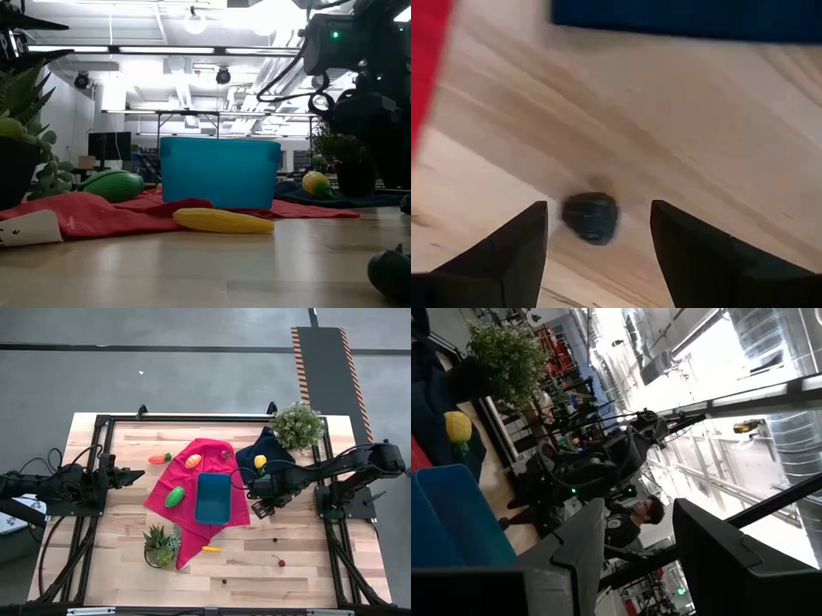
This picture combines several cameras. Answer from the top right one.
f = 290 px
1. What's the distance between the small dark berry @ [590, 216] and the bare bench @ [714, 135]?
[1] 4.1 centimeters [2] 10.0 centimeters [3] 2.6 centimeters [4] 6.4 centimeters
4
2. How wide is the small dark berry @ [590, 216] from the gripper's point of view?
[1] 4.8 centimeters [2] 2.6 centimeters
2
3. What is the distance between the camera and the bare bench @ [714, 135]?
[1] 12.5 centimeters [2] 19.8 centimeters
1
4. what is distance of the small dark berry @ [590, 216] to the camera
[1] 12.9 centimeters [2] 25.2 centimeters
1
